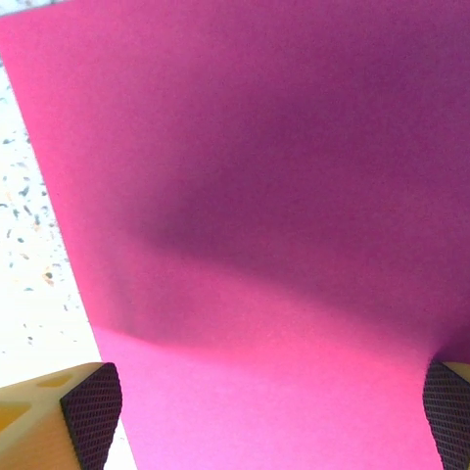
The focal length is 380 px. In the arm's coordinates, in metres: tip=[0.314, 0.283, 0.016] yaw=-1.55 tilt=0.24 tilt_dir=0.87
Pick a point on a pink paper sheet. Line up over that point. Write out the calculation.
Pink paper sheet: at (311, 196)
Spot straight below the gripper: (277, 362)
Error right in the picture ~ 0.008 m
Error up in the picture ~ 0.045 m
Picture right, in the arm's axes = (cos(yaw), sin(yaw)) = (cos(-1.55), sin(-1.55)) = (0.021, -1.000)
Picture up, in the arm's axes = (-sin(yaw), cos(yaw)) = (1.000, 0.021)
Move = error right * picture right + error up * picture up = 0.008 * (0.021, -1.000) + 0.045 * (1.000, 0.021) = (0.045, -0.007) m
Goal = tip + move = (0.314, 0.283) + (0.045, -0.007) = (0.359, 0.276) m
Length of the move = sqrt(0.045**2 + (-0.007)**2) = 0.046 m
Lined up before the move (within 0.02 m)? 0.046 >= 0.02, so no
